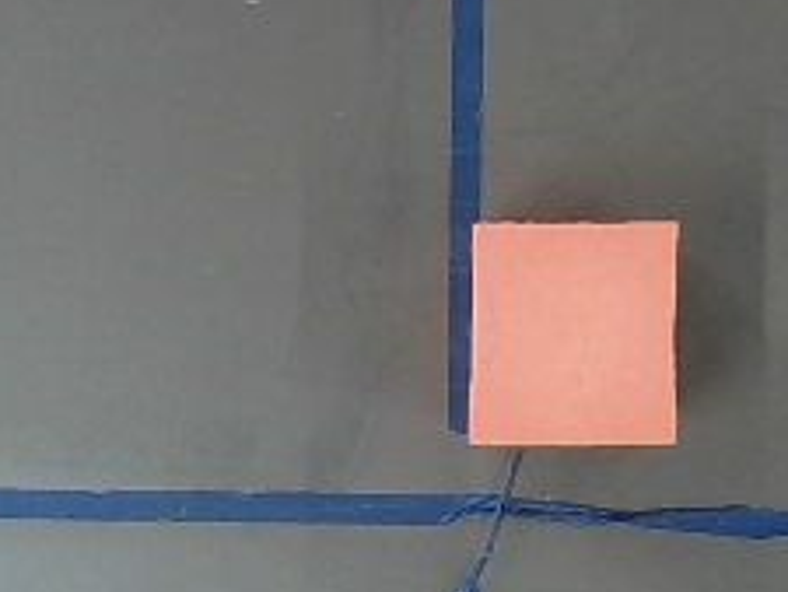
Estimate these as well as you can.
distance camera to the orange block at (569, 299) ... 46 centimetres
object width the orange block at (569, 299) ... 6 centimetres
